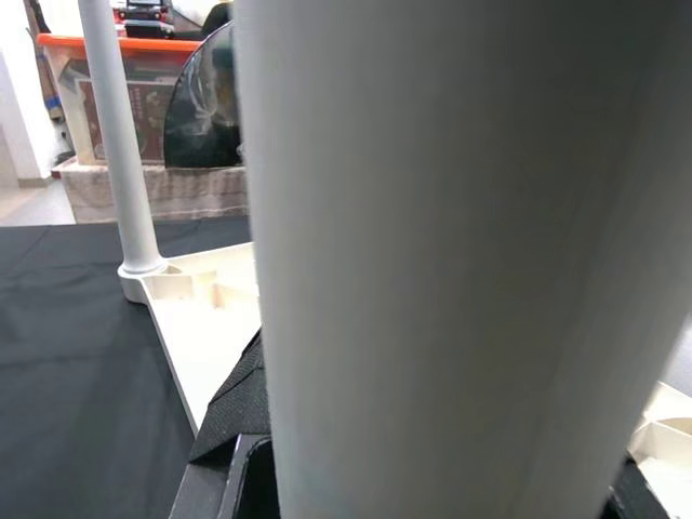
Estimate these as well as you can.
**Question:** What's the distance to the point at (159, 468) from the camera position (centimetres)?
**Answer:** 33.0 centimetres.

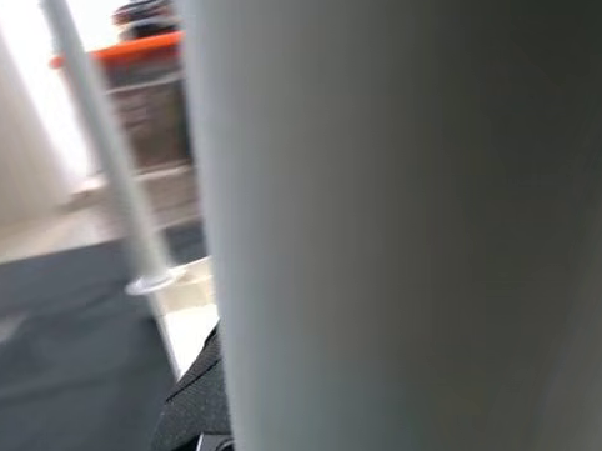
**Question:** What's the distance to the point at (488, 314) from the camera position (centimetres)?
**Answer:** 4.5 centimetres.

